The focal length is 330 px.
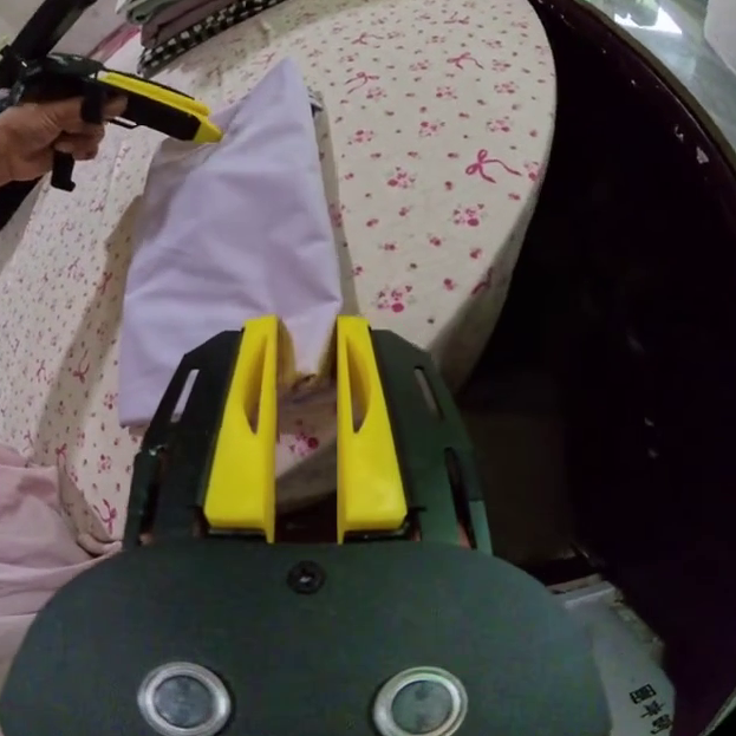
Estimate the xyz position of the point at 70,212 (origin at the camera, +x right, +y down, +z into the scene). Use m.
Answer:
(-0.534, -0.274, 0.390)

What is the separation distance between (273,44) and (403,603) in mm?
626

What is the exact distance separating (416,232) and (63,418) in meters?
0.448

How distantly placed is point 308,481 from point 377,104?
34.7 centimetres

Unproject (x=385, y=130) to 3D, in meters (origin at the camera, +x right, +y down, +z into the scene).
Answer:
(0.026, -0.216, 0.257)

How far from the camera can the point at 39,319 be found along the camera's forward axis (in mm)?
348

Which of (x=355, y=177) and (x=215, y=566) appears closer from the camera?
(x=215, y=566)

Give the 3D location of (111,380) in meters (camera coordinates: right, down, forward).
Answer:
(-0.266, 0.022, 0.279)

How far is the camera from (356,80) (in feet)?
0.915

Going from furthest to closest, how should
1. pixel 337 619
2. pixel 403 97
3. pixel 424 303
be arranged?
pixel 403 97 > pixel 424 303 > pixel 337 619

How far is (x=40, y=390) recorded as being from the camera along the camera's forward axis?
1.036ft

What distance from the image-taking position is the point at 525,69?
0.772ft

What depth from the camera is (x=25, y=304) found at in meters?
0.376

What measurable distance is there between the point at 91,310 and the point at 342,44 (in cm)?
48.5

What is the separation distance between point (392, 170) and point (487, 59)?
0.194 metres

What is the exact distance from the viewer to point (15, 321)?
377 mm

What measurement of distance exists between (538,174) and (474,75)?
0.144m

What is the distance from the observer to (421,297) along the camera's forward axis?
22.7cm

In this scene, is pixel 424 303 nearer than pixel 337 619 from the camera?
No

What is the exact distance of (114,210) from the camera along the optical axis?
0.342 metres

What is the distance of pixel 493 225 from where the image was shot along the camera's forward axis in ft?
0.732

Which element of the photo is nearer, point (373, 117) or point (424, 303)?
point (424, 303)

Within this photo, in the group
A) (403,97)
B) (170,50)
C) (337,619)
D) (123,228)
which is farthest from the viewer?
(170,50)
